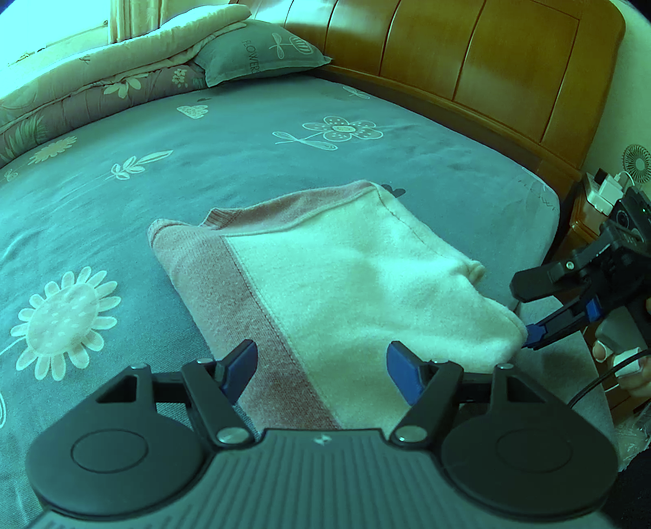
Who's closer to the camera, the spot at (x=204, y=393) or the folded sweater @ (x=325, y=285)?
The nearer one is the spot at (x=204, y=393).

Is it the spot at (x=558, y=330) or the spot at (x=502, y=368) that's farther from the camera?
I'd go with the spot at (x=558, y=330).

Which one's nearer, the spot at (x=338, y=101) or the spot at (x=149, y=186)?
That would be the spot at (x=149, y=186).

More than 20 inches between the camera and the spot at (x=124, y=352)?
no

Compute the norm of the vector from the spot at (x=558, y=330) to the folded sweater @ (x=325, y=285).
Straight line: 8.1 inches.

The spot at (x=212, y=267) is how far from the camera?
Approximately 8.5 inches.

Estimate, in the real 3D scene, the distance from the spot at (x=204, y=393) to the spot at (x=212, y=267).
Around 6.0 inches.

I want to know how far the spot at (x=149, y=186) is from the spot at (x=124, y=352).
Around 10.8 inches.

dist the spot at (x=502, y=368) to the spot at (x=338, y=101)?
Looks like 32.2 inches.

